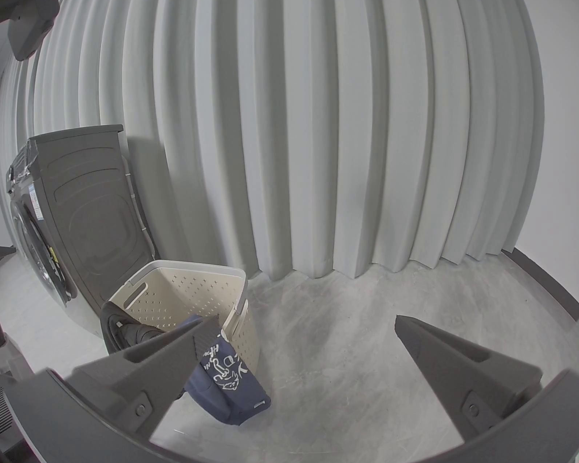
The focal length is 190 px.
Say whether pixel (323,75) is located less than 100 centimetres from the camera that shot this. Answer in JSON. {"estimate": true}
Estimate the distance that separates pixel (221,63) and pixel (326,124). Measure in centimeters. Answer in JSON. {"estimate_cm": 47.3}
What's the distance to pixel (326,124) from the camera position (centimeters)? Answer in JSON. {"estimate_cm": 64.4}
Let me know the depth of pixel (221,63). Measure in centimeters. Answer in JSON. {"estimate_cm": 54.1}
